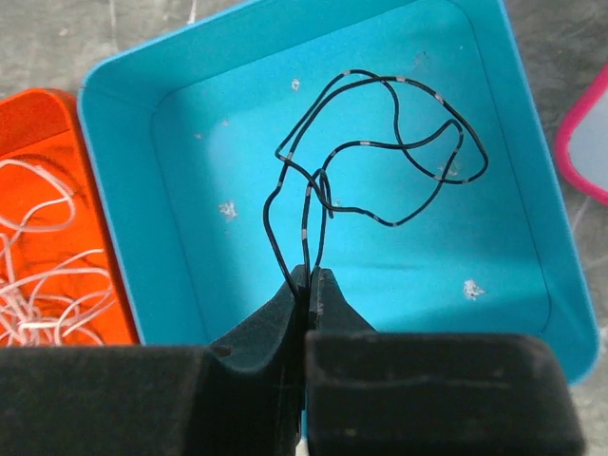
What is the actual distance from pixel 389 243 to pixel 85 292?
0.19 meters

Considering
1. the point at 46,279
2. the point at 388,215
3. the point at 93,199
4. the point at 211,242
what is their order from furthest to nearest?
1. the point at 46,279
2. the point at 211,242
3. the point at 388,215
4. the point at 93,199

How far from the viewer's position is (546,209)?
0.16m

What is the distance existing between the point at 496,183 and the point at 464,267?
4.5 cm

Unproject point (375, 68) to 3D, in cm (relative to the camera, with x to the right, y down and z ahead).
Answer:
(3.8, -8.3, 21.2)

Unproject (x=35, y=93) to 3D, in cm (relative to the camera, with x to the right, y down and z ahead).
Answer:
(-12.2, -6.1, 19.4)

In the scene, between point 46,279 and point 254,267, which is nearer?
point 254,267

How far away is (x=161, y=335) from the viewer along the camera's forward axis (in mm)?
196

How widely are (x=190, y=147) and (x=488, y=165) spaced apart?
16.2 centimetres

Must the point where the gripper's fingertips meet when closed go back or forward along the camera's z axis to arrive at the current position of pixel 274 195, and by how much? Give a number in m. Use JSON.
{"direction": "forward", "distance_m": 0.078}

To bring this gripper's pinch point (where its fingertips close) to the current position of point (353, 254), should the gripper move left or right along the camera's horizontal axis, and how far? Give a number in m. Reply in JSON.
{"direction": "right", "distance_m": 0.023}

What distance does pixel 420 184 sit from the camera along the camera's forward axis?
0.688 ft

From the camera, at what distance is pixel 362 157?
216mm

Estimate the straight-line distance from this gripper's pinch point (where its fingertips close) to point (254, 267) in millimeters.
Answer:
89

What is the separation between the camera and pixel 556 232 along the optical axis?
6.21 inches

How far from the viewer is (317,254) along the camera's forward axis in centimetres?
22.4

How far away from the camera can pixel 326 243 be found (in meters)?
0.22

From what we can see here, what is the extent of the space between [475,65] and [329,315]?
0.17 m

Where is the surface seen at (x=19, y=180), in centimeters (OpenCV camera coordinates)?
(-17.7, -3.0, 26.6)

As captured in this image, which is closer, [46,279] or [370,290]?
[370,290]

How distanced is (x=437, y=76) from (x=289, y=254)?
12.1 cm

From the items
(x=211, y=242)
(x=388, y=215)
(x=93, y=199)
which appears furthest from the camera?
(x=211, y=242)

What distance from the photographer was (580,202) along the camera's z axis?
0.637ft

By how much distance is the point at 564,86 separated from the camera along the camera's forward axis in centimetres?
19.3

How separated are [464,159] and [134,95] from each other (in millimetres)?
172

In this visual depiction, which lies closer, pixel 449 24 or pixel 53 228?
pixel 449 24

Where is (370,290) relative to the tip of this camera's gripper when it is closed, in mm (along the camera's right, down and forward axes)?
(31, 15, 69)
